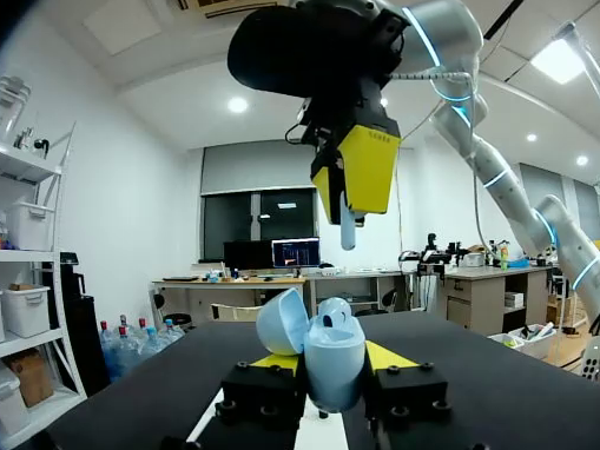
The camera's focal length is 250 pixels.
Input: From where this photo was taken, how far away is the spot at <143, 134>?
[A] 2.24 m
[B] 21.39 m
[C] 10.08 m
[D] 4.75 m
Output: A
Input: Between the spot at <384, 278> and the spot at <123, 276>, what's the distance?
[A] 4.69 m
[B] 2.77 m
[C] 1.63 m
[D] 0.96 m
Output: B
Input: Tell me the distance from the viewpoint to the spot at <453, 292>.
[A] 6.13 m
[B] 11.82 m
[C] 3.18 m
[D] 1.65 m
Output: D
